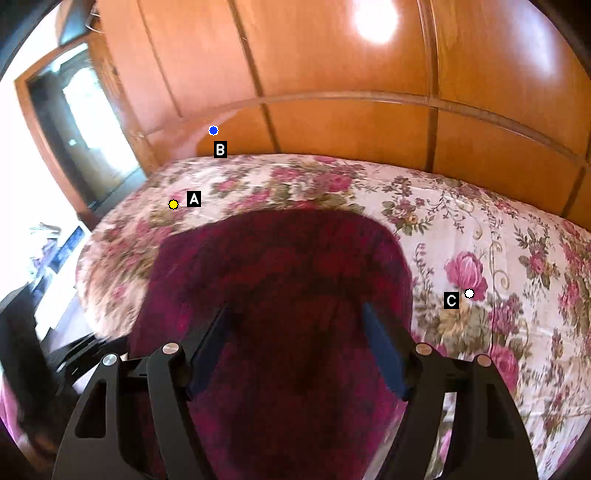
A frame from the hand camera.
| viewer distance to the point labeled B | 63.0 centimeters |
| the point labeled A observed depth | 45.3 centimeters |
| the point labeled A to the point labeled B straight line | 33.4 centimeters |
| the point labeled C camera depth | 18.9 centimeters |
